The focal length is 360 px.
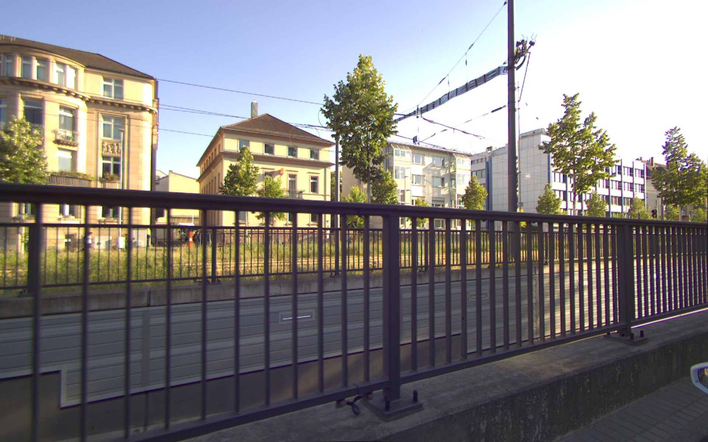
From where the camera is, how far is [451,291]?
9.06 meters

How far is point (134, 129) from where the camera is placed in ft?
116

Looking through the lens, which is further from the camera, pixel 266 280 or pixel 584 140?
pixel 584 140

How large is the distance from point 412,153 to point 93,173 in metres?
37.9

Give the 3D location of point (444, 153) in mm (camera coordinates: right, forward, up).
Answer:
(13442, 55500, 10357)

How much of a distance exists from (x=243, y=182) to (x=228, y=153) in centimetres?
2029

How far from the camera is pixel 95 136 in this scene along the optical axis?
33826mm

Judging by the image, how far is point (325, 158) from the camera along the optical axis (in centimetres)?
4549

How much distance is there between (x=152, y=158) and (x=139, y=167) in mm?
5774

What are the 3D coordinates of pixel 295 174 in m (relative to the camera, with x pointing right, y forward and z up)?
(-7.33, 43.49, 5.62)

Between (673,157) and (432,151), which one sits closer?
(673,157)

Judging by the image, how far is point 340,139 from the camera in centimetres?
1001

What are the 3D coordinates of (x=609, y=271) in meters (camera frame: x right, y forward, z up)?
(2.16, 3.09, -0.39)

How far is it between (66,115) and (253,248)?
24.9 meters

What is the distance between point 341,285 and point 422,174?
4769 centimetres

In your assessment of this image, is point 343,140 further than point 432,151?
No

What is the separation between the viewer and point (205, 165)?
48321 mm

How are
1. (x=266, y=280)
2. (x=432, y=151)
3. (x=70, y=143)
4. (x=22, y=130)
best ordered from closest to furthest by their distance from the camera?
1. (x=266, y=280)
2. (x=22, y=130)
3. (x=70, y=143)
4. (x=432, y=151)

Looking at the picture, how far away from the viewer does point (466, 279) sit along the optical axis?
9335 mm

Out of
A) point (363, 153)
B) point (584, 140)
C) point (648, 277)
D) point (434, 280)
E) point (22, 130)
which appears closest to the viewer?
point (648, 277)

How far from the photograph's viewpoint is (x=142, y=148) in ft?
118

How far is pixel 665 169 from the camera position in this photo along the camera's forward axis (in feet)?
64.4

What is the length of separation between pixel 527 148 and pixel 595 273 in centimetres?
7670
